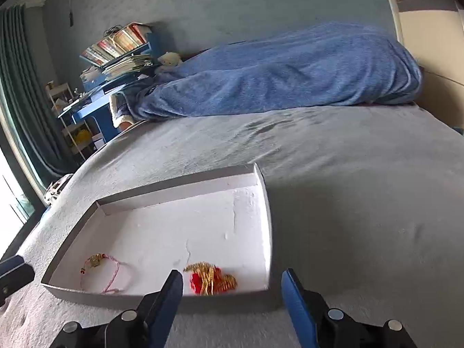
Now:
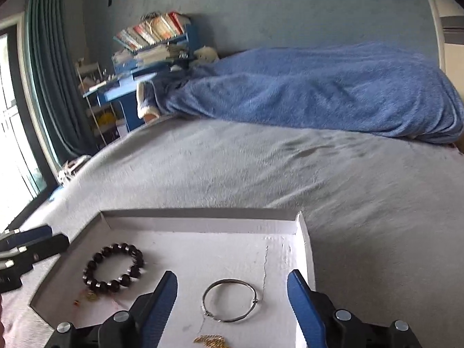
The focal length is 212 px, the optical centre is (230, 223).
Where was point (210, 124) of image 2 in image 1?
[181, 122]
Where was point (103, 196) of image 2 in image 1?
[95, 195]
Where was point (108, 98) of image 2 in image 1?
[82, 115]
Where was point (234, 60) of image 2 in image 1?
[196, 61]
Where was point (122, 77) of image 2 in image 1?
[93, 93]
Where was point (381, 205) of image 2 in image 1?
[334, 156]
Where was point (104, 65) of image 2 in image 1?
[74, 85]
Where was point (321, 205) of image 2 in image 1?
[279, 163]
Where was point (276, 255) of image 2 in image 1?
[242, 201]
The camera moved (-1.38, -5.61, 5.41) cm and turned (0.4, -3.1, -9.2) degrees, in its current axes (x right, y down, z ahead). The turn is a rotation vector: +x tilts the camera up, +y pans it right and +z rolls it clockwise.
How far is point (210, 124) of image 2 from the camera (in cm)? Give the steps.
Match in image 1: (181, 122)
Lens distortion: too large to triangulate
Depth ≈ 70.8 cm
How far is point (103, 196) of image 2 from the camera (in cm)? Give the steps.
Match in image 1: (95, 195)
Lens distortion: too large to triangulate
Depth ≈ 39.9 cm
